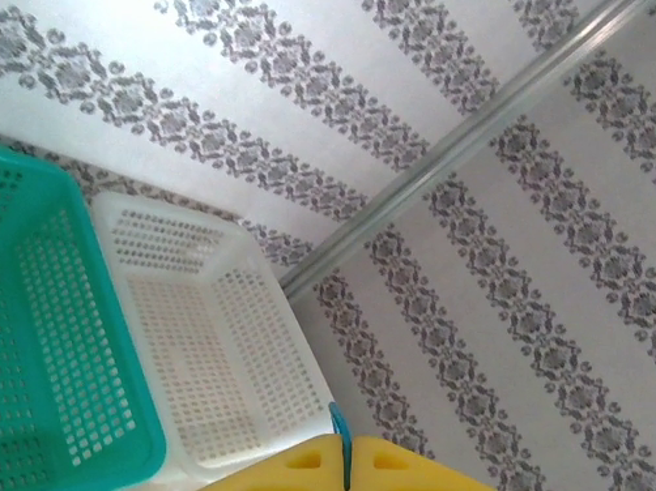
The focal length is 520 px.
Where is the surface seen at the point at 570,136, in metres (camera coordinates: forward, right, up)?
(0.738, 0.350, 0.157)

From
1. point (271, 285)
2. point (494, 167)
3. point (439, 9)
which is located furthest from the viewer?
point (494, 167)

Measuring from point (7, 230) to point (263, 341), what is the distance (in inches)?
13.14

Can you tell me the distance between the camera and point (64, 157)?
58.2cm

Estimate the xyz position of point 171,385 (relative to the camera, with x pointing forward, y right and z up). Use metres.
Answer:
(0.612, -0.187, -0.169)

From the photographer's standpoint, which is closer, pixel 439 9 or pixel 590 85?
pixel 439 9

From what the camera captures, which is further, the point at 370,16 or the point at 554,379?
the point at 554,379

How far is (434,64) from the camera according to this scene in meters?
0.696

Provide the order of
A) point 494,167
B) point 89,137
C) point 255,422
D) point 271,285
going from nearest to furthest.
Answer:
point 89,137 < point 255,422 < point 271,285 < point 494,167

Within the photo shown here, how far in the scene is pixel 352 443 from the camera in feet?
0.281

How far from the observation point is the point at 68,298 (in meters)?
0.515

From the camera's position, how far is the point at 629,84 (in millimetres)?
704

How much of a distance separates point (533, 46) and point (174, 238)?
57.4 cm

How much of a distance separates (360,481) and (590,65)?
819 mm

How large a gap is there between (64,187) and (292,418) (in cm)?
38.6

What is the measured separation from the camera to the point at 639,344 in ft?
2.072

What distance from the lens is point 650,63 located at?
2.273 feet

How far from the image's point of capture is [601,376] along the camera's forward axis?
2.132 ft

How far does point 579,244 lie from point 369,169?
0.329m

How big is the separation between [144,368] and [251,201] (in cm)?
34.9

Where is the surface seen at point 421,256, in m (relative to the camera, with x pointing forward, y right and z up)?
(0.846, 0.154, -0.019)

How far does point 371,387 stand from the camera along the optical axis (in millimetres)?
851
